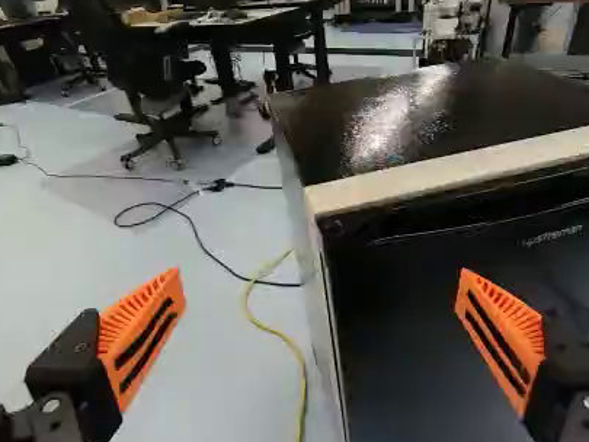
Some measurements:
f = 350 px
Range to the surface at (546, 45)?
It's about 283.7 centimetres away.
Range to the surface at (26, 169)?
It's about 256.9 centimetres away.
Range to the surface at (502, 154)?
It's about 35.2 centimetres away.
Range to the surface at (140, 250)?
It's about 161.1 centimetres away.
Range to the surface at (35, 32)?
It's about 411.1 centimetres away.
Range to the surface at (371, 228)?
It's about 30.8 centimetres away.
